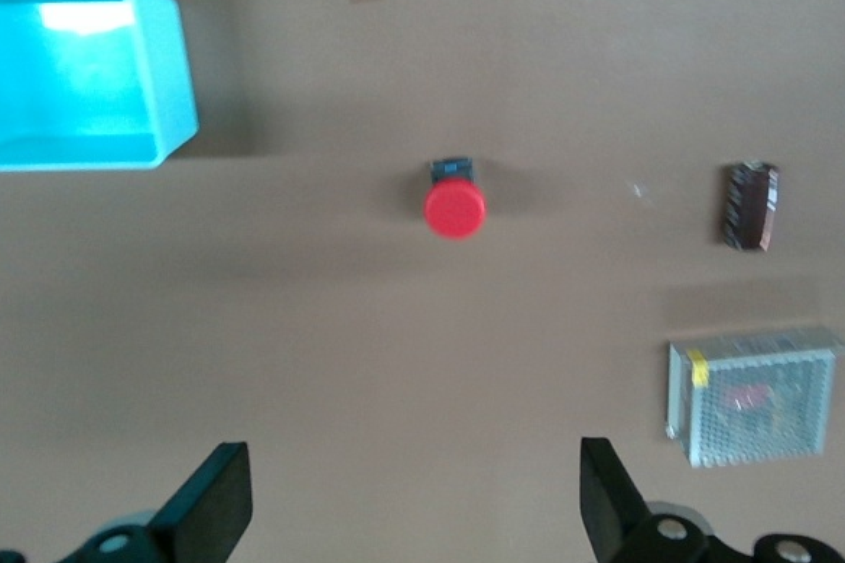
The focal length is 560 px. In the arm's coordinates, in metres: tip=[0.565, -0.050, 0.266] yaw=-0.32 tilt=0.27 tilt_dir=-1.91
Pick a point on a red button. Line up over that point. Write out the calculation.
Red button: at (454, 207)
Going straight down, the gripper lands at: (437, 228)
Gap right in the image: about 0.011 m
Gap up in the image: about 0.014 m
Image right, in the arm's axes = (cos(yaw), sin(yaw)) = (cos(-0.32), sin(-0.32)) = (0.949, -0.315)
Image up, in the arm's axes = (-sin(yaw), cos(yaw)) = (0.315, 0.949)
Move = gap right * image right + gap up * image up = 0.011 * (0.949, -0.315) + 0.014 * (0.315, 0.949) = (0.015, 0.010) m
Goal = tip + move = (0.565, -0.050) + (0.015, 0.010) = (0.580, -0.040) m
Distance to move = sqrt(0.015^2 + 0.010^2) = 0.018 m
Lined up before moving (within 0.02 m)? 0.018 < 0.02, so yes
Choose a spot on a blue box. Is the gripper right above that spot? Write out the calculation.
Blue box: at (88, 65)
Going straight down, the gripper lands at: (437, 228)
Gap right in the image: about -0.240 m
Gap up in the image: about 0.100 m
Image right, in the arm's axes = (cos(yaw), sin(yaw)) = (cos(-0.32), sin(-0.32)) = (0.949, -0.315)
Image up, in the arm's axes = (-sin(yaw), cos(yaw)) = (0.315, 0.949)
Move = gap right * image right + gap up * image up = -0.240 * (0.949, -0.315) + 0.100 * (0.315, 0.949) = (-0.196, 0.170) m
Goal = tip + move = (0.565, -0.050) + (-0.196, 0.170) = (0.369, 0.120) m
Distance to move = sqrt((-0.196)^2 + 0.170^2) = 0.259 m
Lined up (within 0.02 m)? 0.259 >= 0.02, so no
